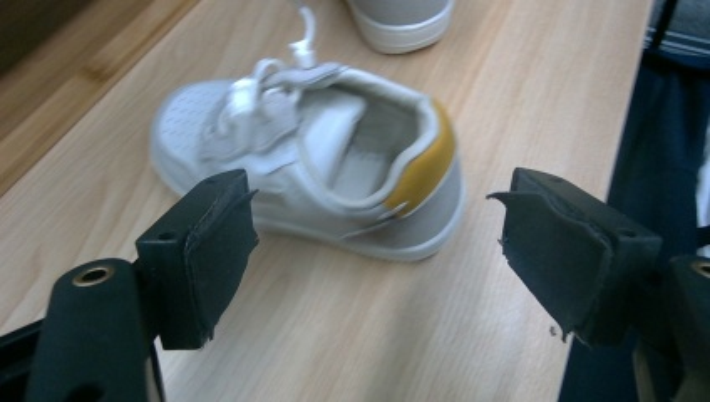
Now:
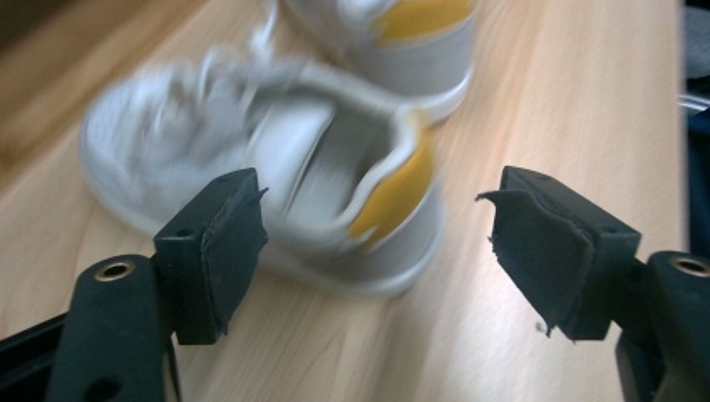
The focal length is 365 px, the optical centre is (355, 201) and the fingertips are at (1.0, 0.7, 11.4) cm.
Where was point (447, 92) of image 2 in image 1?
[431, 19]
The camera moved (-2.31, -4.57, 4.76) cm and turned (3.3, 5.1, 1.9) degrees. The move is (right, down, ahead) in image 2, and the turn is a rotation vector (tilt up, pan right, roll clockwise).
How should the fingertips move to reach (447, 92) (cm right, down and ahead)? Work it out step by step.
In image 1: (431, 19)
Lens distortion: small
Without the rotation = (431, 19) rotated by (-3.3, -5.1, -1.9) degrees = (391, 45)
Parallax in x = 391 - 447 = -56 px
Pixels from centre = 391 - 355 = 36 px
Depth = (focal length × move right - pixels from centre × move ahead) / parallax = (365 × (-2.31) - 36 × 4.76) / (-56) = (-843.15 - 171.36) / (-56) = -1014.51 / (-56) = 18.1 cm
Right of the camera = (x - centre x) × depth / focal length = (447 - 355) × 18.1 / 365 = 4.6 cm
Down from the camera = (y - centre y) × depth / focal length = (92 - 201) × 18.1 / 365 = -5.4 cm
Offset = (right, down, depth) - fingertips = (4.6, -5.4, 18.1) - (1.0, 0.7, 11.4) = (3.6, -6.1, 6.7) cm
Would closing now pinch that exact spot? no
